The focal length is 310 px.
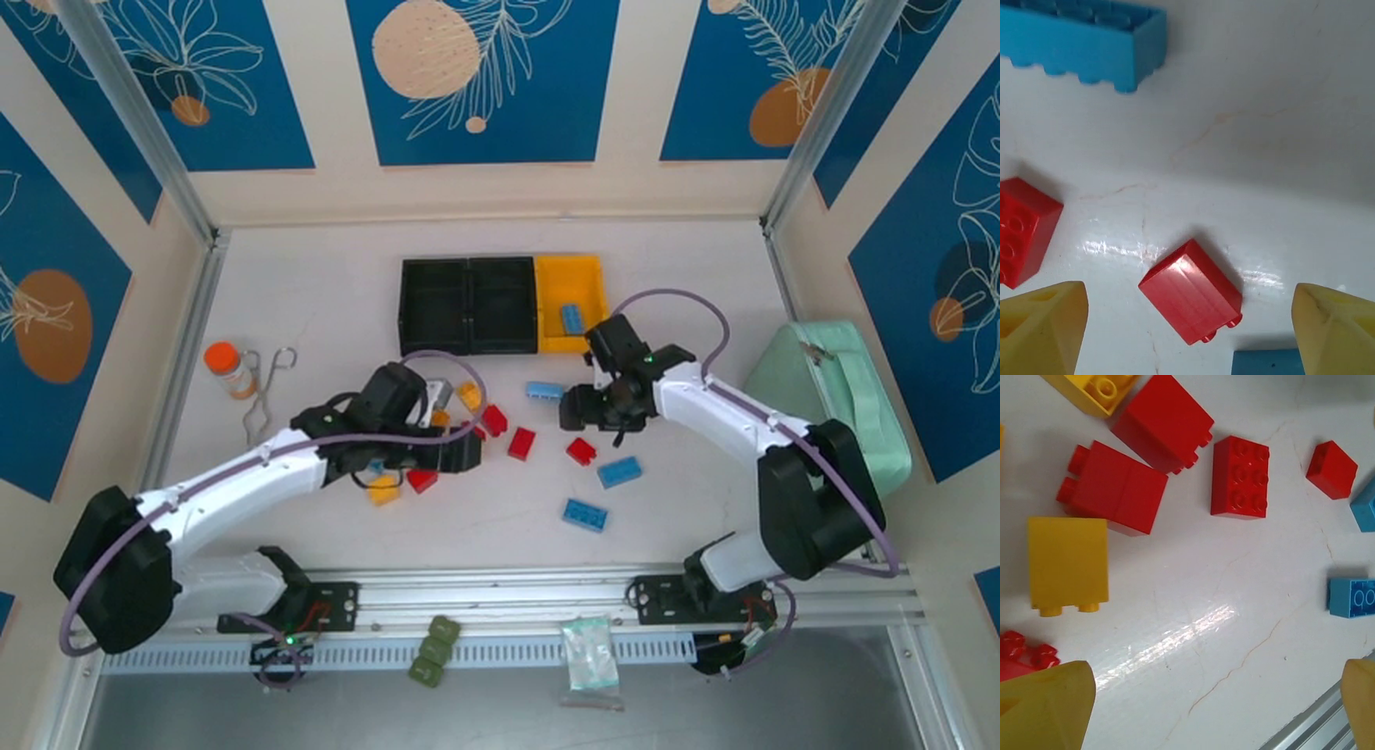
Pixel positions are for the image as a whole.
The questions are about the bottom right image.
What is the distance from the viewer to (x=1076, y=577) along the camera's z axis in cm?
13.8

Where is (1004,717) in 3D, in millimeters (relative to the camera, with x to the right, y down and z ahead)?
(-37, 31, 65)

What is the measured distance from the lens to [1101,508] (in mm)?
142

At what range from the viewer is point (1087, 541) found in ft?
0.458

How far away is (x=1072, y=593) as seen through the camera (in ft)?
0.452

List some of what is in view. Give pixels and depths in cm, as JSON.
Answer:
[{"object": "yellow brick", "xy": [1067, 565], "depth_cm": 13.6}]

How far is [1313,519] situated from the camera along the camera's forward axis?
9.71 inches

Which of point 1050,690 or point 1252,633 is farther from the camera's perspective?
point 1252,633

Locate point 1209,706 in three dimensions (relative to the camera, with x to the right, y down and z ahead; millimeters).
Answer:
(15, 98, 208)

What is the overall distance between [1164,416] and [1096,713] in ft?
0.536

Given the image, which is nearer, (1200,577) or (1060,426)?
(1060,426)

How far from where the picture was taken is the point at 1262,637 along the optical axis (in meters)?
0.227

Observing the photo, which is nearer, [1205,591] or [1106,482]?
[1106,482]

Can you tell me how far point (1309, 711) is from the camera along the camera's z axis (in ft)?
0.830

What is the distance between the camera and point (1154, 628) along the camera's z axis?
189 millimetres

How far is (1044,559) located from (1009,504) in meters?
0.042

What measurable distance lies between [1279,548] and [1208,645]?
0.301 ft

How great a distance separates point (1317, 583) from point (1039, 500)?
21.1 cm
